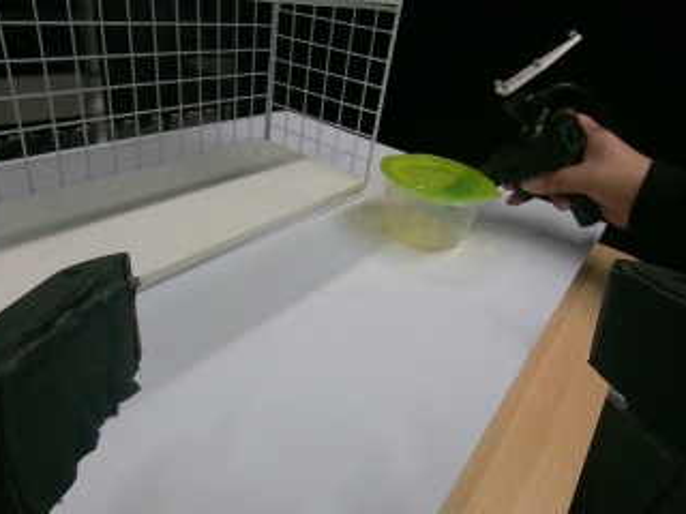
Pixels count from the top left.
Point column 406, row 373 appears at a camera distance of 12in.
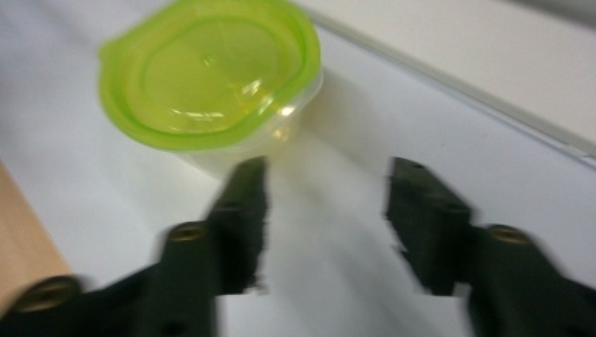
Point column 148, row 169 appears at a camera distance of 8in.
